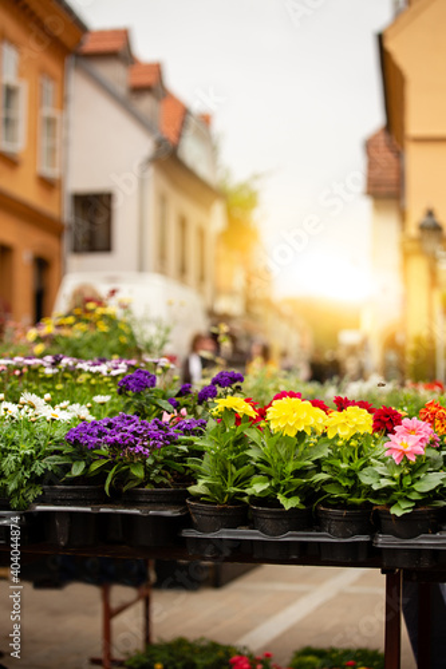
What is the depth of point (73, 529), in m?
3.082
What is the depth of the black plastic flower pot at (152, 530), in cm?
302.7
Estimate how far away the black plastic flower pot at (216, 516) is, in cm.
291.4
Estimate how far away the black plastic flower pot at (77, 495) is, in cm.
309.4
